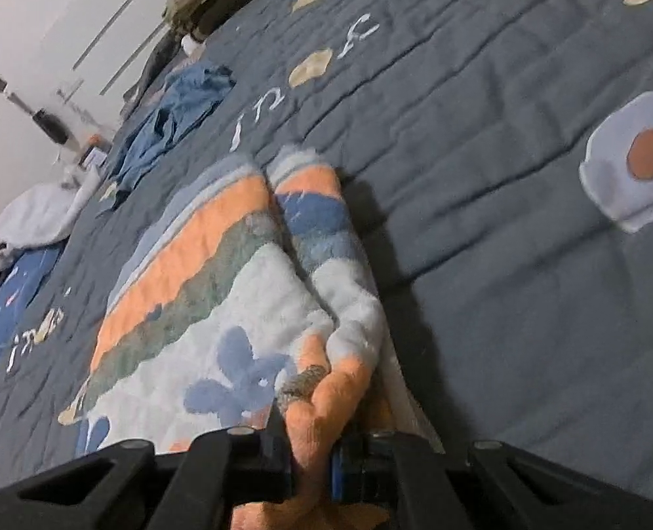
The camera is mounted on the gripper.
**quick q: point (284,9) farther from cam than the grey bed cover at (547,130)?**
yep

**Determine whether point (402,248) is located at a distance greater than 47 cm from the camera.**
nope

